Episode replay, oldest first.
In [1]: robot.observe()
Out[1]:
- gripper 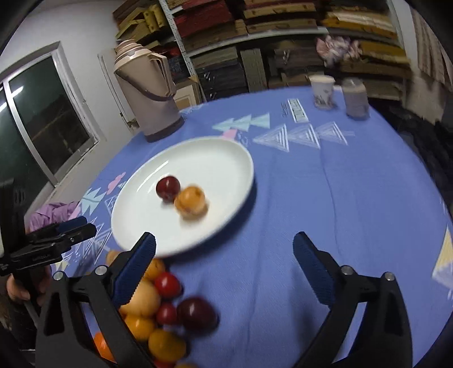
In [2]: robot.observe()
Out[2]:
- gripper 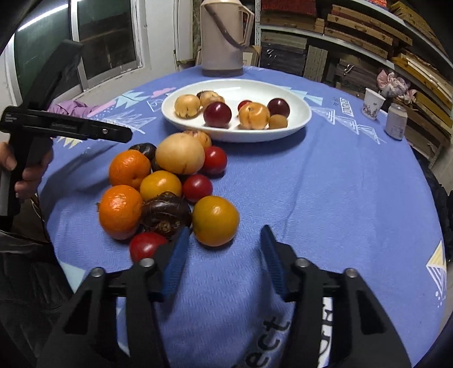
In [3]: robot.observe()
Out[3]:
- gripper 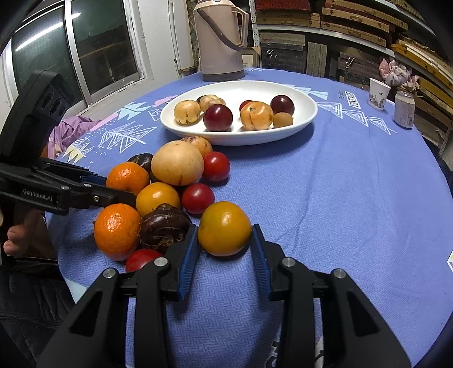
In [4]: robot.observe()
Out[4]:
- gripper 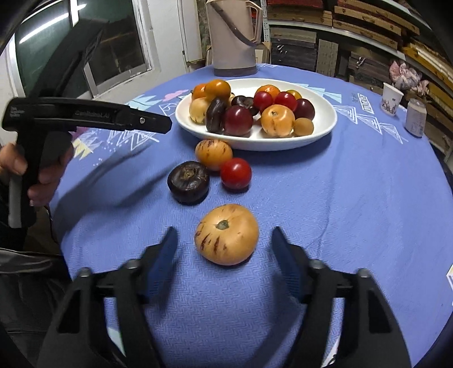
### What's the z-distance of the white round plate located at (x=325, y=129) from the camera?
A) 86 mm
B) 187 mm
B

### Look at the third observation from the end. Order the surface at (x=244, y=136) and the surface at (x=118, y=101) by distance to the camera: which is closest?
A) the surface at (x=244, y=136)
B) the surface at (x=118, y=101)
A

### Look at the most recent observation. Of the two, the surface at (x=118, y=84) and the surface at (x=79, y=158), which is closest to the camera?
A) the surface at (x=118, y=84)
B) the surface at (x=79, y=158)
B

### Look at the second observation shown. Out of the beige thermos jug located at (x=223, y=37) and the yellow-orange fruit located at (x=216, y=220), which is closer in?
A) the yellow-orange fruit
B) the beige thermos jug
A

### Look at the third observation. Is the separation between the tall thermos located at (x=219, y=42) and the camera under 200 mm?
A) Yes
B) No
B

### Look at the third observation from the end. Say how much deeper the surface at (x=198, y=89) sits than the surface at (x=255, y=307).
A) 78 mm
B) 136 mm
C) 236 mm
C

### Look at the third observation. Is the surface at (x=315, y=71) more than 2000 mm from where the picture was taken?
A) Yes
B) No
B

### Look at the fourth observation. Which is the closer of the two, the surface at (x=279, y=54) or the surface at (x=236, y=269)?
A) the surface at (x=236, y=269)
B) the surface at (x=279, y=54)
A

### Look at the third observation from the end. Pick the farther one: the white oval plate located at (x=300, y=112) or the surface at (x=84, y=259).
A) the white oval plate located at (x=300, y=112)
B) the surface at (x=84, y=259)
A

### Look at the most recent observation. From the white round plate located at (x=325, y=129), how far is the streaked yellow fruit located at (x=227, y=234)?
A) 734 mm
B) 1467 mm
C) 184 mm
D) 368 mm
C

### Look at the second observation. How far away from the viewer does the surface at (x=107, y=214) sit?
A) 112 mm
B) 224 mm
A

